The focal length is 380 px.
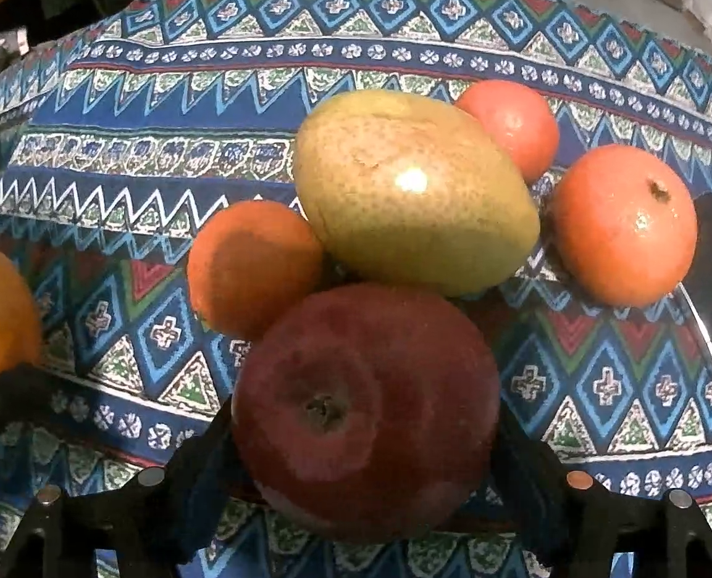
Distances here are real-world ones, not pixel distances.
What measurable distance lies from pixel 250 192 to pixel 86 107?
0.452 feet

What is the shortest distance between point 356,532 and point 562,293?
4.77 inches

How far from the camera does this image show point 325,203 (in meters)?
0.100

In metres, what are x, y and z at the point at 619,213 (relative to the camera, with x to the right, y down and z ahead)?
(0.085, -0.026, 0.101)

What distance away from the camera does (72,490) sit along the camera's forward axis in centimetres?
11.3

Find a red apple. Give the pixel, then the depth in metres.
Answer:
(365, 409), 0.071 metres

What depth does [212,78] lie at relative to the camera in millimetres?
183

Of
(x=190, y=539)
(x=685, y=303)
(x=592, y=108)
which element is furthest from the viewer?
(x=592, y=108)

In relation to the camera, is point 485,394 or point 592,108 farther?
point 592,108

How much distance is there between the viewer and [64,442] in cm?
12.1

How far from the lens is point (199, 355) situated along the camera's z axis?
13.8cm

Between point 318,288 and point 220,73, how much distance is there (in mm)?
156

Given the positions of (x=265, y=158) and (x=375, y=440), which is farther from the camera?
(x=265, y=158)

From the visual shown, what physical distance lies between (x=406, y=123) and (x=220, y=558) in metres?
0.152

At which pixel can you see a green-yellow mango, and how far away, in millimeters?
(412, 190), 89 millimeters

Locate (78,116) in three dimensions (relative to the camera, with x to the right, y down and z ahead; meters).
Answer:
(-0.168, -0.106, 0.168)

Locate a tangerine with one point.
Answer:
(511,126)

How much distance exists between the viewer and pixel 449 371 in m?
0.075

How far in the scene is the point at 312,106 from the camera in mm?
175

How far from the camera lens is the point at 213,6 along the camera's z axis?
194 millimetres
